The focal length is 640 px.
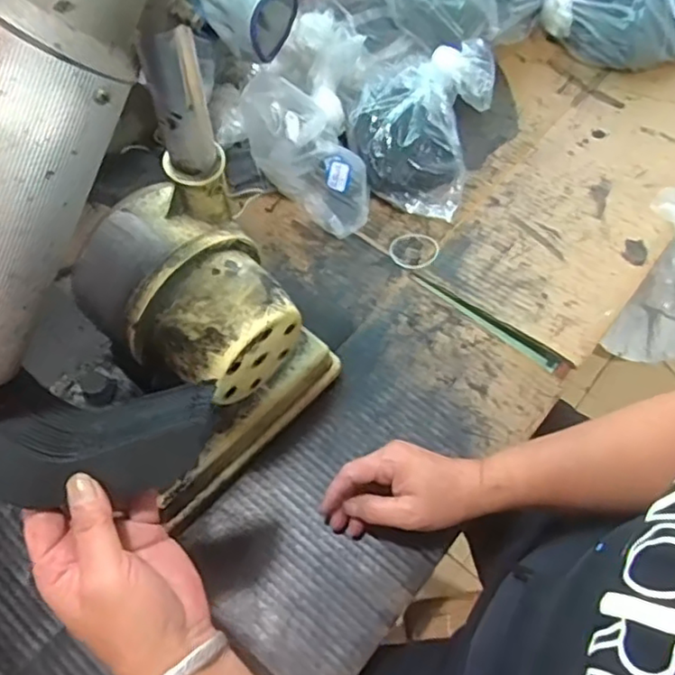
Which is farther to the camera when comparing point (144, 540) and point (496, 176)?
point (496, 176)

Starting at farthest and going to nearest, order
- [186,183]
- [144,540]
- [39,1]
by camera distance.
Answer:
1. [186,183]
2. [144,540]
3. [39,1]

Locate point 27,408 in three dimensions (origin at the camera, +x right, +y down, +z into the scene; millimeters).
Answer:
(-166, 38, 339)

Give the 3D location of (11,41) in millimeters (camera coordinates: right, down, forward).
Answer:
(-121, -110, 236)

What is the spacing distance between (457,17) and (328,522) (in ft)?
1.973

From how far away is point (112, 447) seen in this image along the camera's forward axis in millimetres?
347

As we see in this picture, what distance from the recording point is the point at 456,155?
69.6cm

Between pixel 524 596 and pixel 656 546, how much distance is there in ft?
0.490

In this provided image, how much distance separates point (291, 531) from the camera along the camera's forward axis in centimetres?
54.7

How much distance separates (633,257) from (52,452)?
59.8cm

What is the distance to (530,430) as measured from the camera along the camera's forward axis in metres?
0.600

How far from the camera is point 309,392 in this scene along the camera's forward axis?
0.586m

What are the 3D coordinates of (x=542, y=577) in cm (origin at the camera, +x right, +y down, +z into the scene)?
(14.3, 16.7, 44.4)

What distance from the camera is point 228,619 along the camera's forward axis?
19.89 inches

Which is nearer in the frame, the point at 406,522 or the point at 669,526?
the point at 669,526

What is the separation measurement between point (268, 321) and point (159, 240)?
0.093 metres

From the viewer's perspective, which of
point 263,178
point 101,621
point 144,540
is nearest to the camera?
point 101,621

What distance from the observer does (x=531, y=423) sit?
60.4 centimetres

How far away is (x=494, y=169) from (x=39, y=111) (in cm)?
60.1

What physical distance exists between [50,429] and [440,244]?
474 mm

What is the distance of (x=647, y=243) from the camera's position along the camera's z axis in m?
0.683

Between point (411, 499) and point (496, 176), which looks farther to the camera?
point (496, 176)

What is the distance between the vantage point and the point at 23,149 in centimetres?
25.3
